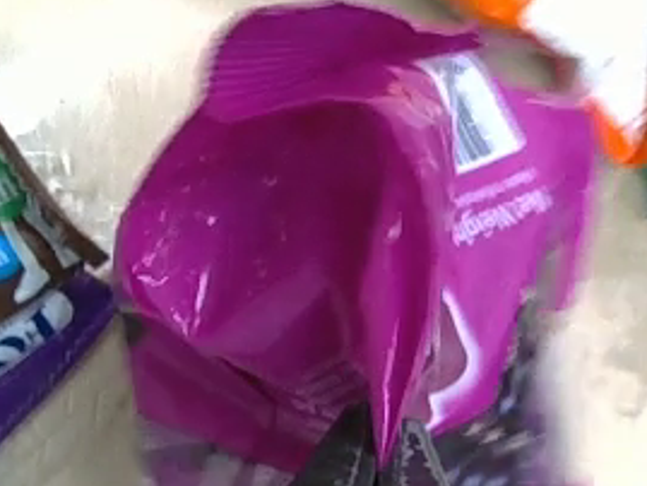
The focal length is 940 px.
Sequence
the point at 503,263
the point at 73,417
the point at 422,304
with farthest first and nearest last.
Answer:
the point at 73,417 > the point at 503,263 > the point at 422,304

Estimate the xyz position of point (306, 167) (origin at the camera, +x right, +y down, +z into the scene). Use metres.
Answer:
(-0.002, -0.011, 0.135)

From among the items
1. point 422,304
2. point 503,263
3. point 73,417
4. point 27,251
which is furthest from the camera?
point 73,417

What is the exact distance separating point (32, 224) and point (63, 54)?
0.062 metres

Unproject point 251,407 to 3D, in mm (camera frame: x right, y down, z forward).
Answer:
(-11, 26, 151)

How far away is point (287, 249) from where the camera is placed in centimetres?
13.8

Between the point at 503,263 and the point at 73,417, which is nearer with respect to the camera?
the point at 503,263

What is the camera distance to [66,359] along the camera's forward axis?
0.222 metres

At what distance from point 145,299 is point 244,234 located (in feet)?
0.054

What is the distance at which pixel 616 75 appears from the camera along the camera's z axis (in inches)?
11.25

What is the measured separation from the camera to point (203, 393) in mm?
155

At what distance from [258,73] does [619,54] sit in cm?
18.6

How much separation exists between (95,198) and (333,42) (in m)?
0.127

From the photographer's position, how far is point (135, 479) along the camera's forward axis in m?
0.240

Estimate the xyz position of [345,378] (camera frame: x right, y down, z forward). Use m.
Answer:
(0.003, 0.020, 0.137)

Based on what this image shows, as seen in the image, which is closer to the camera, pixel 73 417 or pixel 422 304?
pixel 422 304

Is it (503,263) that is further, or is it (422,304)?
(503,263)

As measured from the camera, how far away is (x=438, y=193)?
128mm

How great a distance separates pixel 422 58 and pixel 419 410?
56 millimetres

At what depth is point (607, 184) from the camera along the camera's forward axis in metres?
0.323

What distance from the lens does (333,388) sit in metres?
0.138

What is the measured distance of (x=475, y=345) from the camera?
163 millimetres
